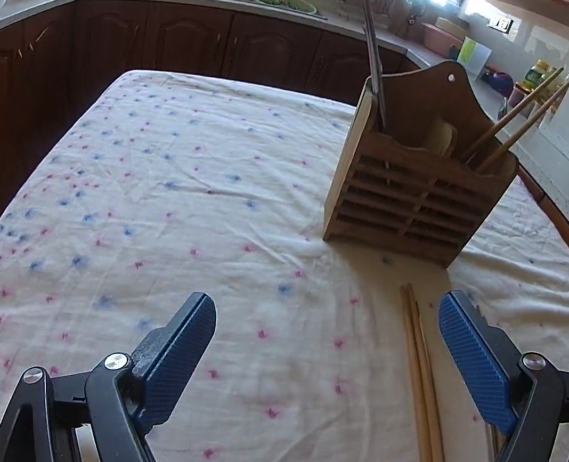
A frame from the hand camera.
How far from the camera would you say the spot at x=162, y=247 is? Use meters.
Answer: 0.256 meters.
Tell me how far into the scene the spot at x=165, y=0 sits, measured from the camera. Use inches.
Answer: 38.5 inches.
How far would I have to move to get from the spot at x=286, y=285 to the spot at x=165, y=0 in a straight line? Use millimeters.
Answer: 1253 millimeters.
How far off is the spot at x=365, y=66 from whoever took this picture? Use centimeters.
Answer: 119.8 centimeters.
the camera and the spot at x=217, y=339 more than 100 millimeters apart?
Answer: Yes.
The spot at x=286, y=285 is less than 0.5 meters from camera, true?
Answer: Yes.
